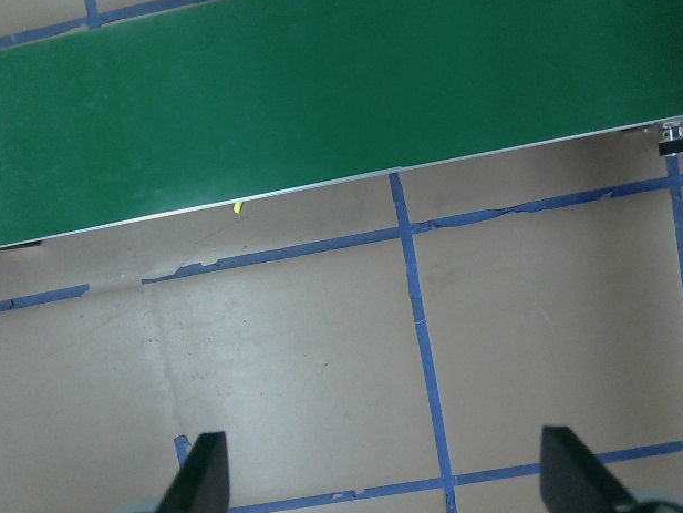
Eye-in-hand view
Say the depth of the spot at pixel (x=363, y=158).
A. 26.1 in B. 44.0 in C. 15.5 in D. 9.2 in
C
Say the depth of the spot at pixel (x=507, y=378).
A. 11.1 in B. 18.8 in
B
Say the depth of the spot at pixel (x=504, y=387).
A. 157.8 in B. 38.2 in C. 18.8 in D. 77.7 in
C
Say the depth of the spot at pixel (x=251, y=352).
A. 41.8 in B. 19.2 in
B
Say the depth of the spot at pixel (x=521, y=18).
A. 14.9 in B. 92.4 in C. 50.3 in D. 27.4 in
A
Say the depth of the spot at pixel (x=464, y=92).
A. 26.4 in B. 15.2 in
B
